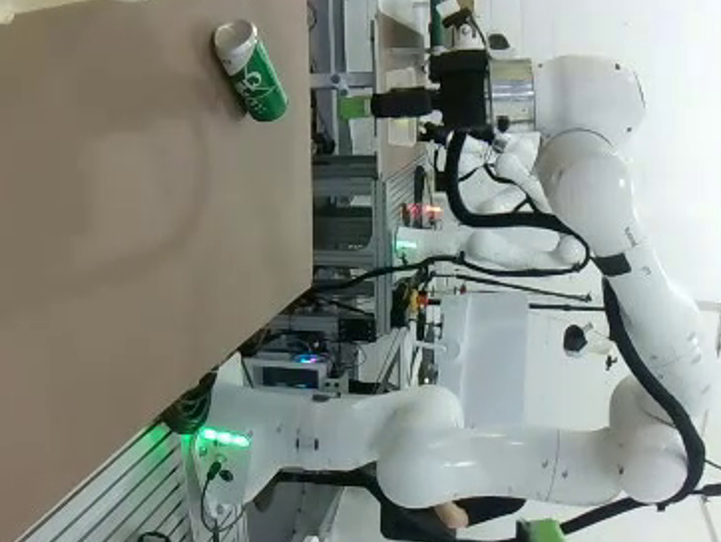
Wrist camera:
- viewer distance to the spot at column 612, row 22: 3.9 m
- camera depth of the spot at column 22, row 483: 0.5 m
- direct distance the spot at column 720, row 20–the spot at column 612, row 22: 0.7 m
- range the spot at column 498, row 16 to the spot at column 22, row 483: 4.0 m
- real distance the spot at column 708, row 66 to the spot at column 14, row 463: 4.2 m
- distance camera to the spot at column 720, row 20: 3.7 m
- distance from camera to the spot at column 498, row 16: 4.0 m
